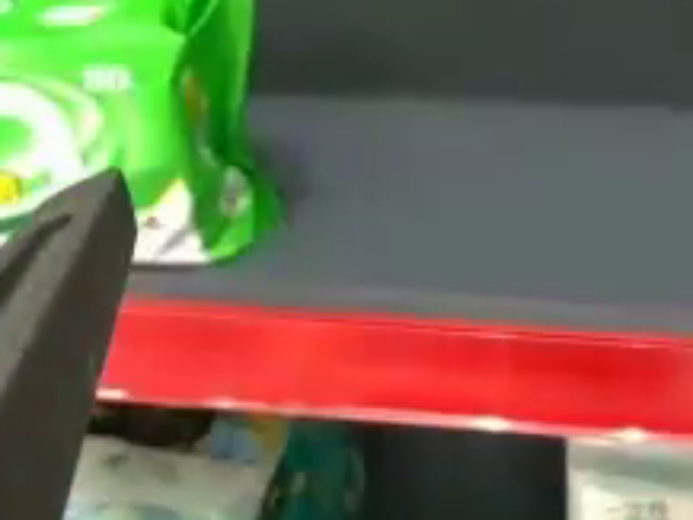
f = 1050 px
Work out how far point <423, 27> is from the camera's viewpoint. Give it in centimetres. Round it. Leave out the unit.
53
Please report the distance between the lens and point <202, 282>. Give it in centimetres. Round it. Leave out the unit.
39
What's the camera's distance to point <11, 151>? Give it in centimetres. Round it. Leave out the unit.
37
How far does point <30, 59> lie from the point of view of this shot? Give it in centimetres. Round it. Leave out the unit.
35
distance camera point <266, 358>
Give it in centimetres. Round it. Leave out the unit.
39
Can you measure point <381, 346> to point <439, 256>? Give it in centimetres. Round it. Leave out the unit.
4
If I'm looking through this camera, how far away is point <439, 256>? Give it in centimetres. Round it. Leave out the unit.
39
